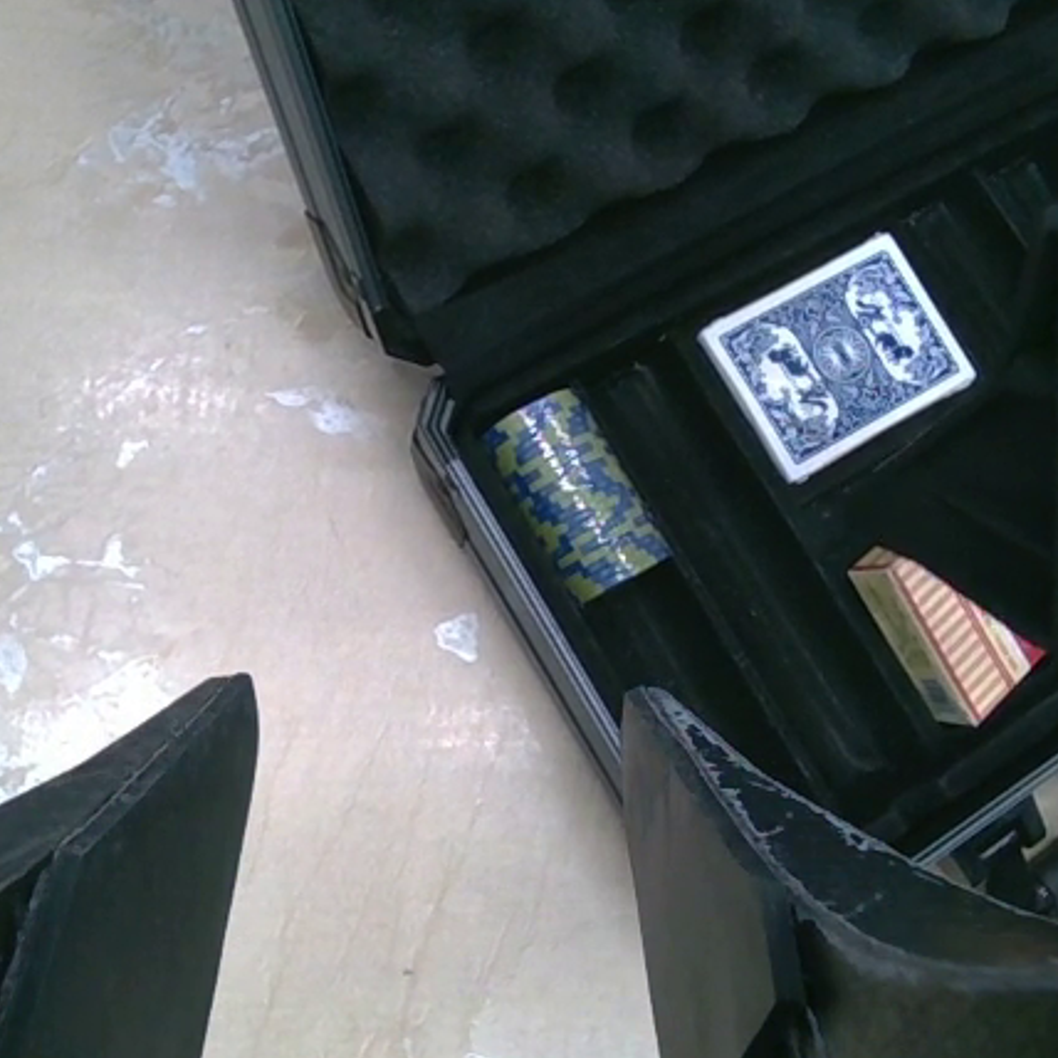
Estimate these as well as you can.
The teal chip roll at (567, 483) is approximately 4 centimetres in width.
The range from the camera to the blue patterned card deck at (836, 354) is 40 centimetres.
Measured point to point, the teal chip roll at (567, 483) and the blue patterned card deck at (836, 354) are 12 centimetres apart.
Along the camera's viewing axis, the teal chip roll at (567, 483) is 35 centimetres out.
